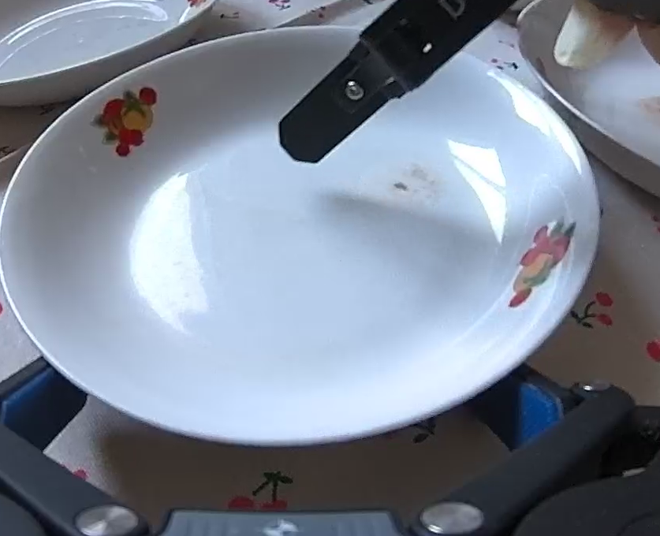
Straight-line distance, the surface at [65, 223] to the surface at [412, 220]: 4.5 inches.
The z-distance from the camera to the surface at [566, 225] is 5.9 inches.
Relative to the camera, the surface at [12, 256] sits at a depth of 5.7 inches.
Seen from the camera, the surface at [538, 38] lies at a depth of 9.6 inches.
Seen from the camera, the surface at [412, 220] lies further off than the surface at [346, 115] by about 1.3 inches.
Looking through the camera, the surface at [65, 223] is about 6.9 inches away.
The camera is separated from the surface at [534, 207] by 6.7 inches.
